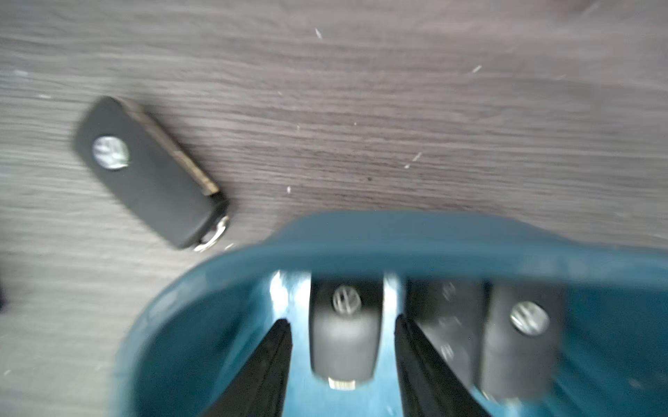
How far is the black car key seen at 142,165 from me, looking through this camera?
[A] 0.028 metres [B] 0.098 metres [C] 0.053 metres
[B] 0.098 metres
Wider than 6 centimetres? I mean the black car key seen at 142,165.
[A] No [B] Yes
[A] No
